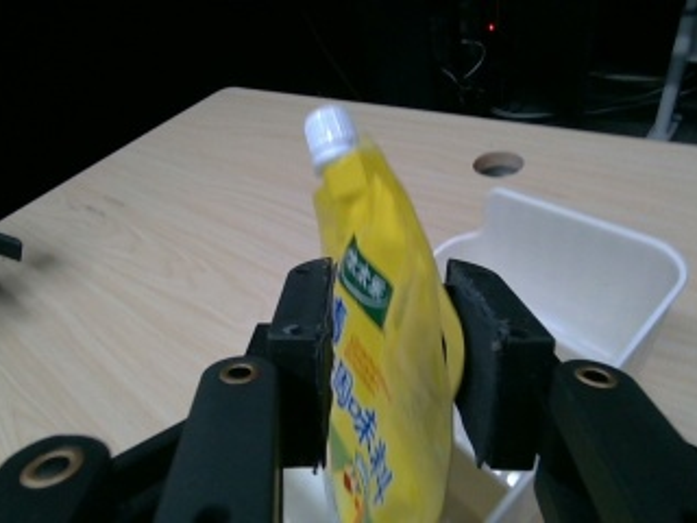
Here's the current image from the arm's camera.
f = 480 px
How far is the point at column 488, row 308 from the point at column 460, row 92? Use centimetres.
roughly 177.6cm
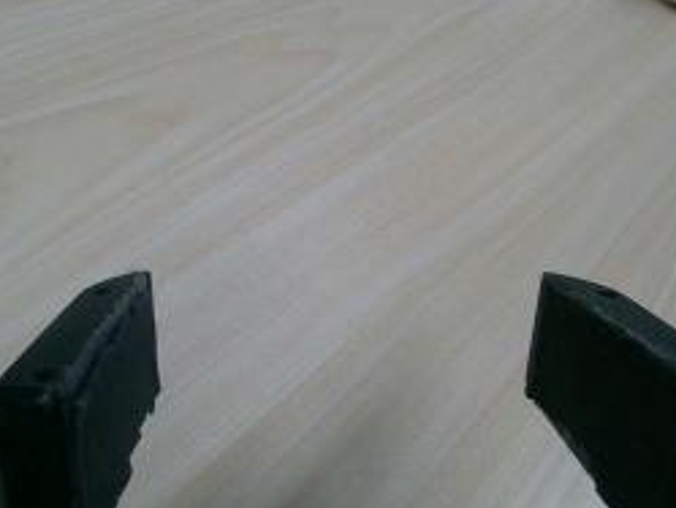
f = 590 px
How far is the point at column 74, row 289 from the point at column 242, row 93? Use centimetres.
roughly 10.1cm
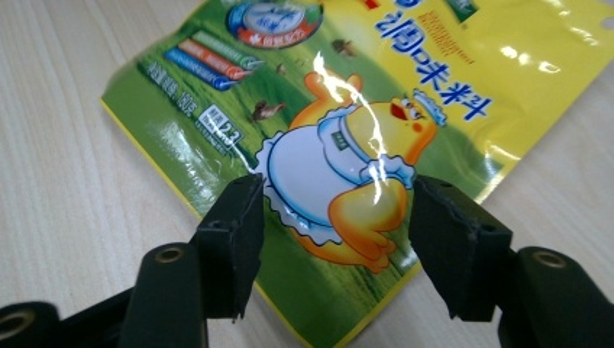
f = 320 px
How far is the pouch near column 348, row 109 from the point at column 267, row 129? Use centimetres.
roughly 3.2cm
